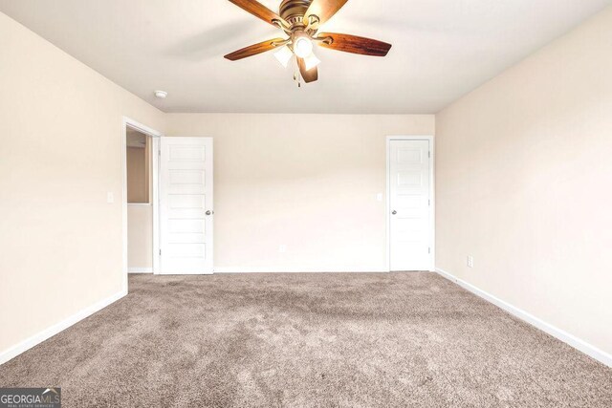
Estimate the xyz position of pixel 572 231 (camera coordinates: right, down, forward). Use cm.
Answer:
(206, 21, 203)

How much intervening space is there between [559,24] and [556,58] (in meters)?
0.29

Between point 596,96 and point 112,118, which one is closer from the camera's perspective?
point 596,96

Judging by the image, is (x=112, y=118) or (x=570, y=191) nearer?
(x=570, y=191)

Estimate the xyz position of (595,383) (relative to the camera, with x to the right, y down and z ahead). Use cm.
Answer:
(177, 110, 160)

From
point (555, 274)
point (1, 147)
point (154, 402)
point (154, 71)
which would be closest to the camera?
point (154, 402)

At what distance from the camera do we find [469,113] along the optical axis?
10.5 ft

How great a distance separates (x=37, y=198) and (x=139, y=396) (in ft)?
5.71

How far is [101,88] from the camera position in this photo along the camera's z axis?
2.73 m

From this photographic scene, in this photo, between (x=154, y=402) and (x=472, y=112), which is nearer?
(x=154, y=402)

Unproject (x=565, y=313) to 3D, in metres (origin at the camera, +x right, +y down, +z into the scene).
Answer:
(2.05, 0.87, 2.07)

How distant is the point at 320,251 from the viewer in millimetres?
4031

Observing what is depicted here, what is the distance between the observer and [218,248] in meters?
3.99

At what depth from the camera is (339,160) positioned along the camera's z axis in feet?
13.2

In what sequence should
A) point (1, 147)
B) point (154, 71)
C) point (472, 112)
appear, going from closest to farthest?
point (1, 147) < point (154, 71) < point (472, 112)

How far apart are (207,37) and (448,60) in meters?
2.14

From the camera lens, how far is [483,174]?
9.73ft

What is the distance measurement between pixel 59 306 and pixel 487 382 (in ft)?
10.9

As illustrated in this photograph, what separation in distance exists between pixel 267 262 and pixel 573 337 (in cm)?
331

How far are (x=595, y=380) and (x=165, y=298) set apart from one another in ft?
11.9

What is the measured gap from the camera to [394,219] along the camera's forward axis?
159 inches

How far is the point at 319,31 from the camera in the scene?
80.0 inches

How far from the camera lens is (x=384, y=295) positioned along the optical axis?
10.0 feet
